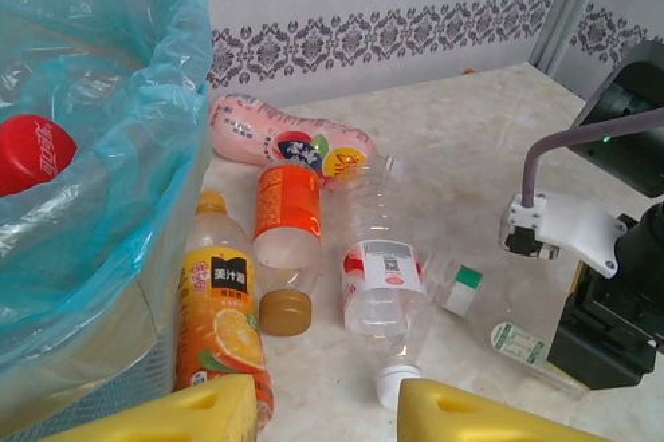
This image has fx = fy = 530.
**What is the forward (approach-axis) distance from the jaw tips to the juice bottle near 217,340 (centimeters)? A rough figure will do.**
20

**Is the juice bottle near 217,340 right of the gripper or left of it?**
left

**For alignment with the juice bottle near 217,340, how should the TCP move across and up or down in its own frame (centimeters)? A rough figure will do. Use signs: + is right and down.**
(-7, 15)

